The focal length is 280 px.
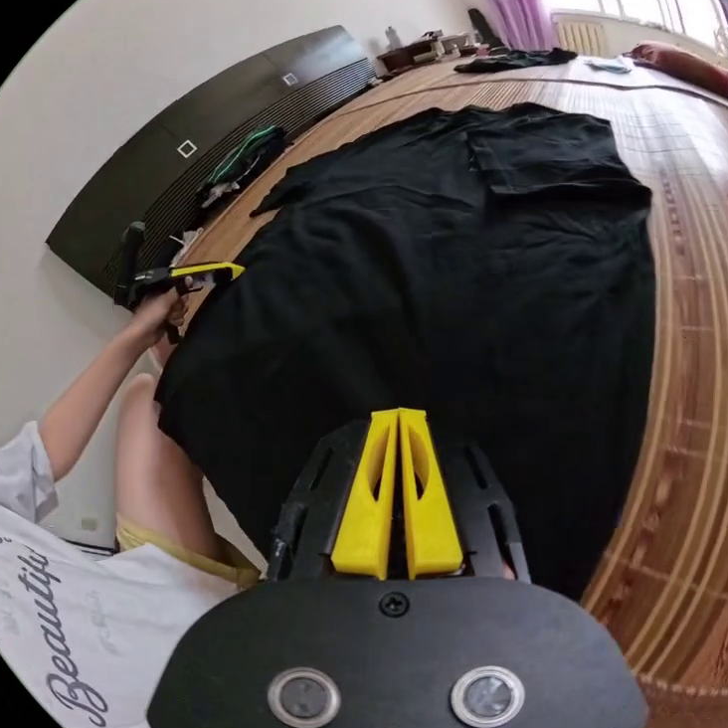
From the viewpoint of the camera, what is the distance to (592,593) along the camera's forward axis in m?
0.091

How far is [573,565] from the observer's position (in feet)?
0.347

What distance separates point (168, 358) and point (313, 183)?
49.6 centimetres

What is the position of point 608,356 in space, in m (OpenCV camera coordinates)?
(0.171, -0.008, 0.150)

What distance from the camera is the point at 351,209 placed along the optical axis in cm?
41.8

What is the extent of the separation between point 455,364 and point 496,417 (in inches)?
2.05

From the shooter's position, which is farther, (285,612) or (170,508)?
(170,508)

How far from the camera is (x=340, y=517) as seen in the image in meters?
0.066

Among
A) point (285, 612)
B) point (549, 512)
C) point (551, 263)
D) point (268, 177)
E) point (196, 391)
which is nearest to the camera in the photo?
point (285, 612)

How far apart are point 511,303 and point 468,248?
0.292ft

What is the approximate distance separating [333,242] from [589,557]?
0.438 meters

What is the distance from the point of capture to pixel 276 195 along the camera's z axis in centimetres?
65.2

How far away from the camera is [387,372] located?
0.232m

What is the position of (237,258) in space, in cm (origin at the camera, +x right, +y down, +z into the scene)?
(-27.9, -23.1, 56.0)

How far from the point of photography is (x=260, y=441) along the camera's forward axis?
0.926 feet

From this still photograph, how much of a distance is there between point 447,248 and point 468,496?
267 millimetres

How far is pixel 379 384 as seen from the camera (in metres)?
0.232

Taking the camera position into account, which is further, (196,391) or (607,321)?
(196,391)

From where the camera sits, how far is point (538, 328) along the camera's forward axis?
0.608 feet

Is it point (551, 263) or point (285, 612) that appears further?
point (551, 263)

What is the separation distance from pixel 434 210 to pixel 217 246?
0.666m

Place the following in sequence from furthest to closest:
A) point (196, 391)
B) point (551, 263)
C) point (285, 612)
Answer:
point (196, 391)
point (551, 263)
point (285, 612)

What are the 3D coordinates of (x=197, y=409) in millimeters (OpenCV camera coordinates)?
(-250, 63, 376)
